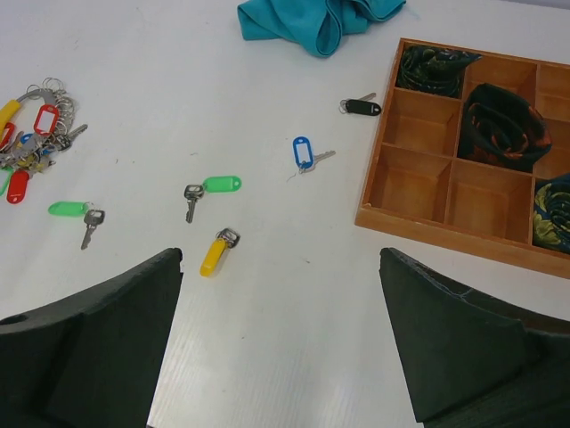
If the bare key at x=93, y=218 were moved slightly rightward in the frame, would it get farther from the blue tag at x=301, y=144 in the image?
1. yes
2. no
2.
A curtain drawn across the picture starting from the right side would cover which first, the green-tagged key at x=228, y=183 or the bare key at x=93, y=218?
1. the bare key
2. the green-tagged key
2.
